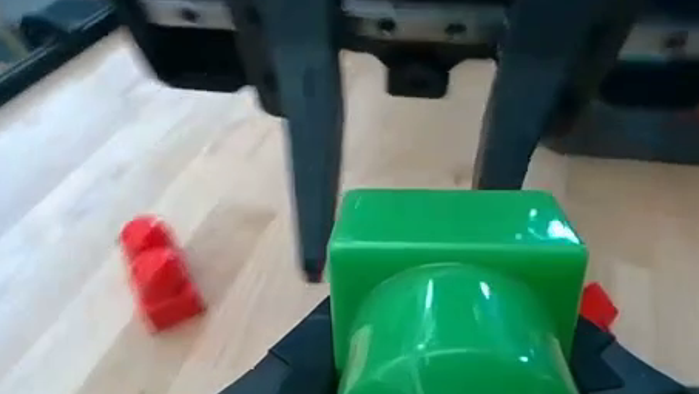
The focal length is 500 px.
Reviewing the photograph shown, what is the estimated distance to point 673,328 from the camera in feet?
0.840

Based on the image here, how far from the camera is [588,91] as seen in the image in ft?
0.458

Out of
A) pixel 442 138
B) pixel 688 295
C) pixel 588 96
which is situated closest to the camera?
pixel 588 96

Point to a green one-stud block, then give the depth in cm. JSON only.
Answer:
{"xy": [455, 334], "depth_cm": 5.0}

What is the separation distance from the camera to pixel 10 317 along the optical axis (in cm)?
30.3

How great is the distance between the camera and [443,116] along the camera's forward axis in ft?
1.425

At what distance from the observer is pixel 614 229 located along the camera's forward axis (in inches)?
12.38

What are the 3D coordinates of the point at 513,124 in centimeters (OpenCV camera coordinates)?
(4.0, -1.7, 12.2)

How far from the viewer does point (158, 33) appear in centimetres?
17.0

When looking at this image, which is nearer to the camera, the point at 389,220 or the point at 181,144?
the point at 389,220

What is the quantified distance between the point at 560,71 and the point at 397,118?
0.318 m

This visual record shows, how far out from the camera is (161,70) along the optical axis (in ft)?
0.586

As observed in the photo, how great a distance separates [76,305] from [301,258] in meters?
0.251

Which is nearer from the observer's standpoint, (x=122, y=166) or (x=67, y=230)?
(x=67, y=230)

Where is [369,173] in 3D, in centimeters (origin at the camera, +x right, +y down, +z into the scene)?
(1.5, -1.7, 38.1)

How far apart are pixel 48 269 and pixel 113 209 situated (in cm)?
6.4

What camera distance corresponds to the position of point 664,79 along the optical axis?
16.2 cm
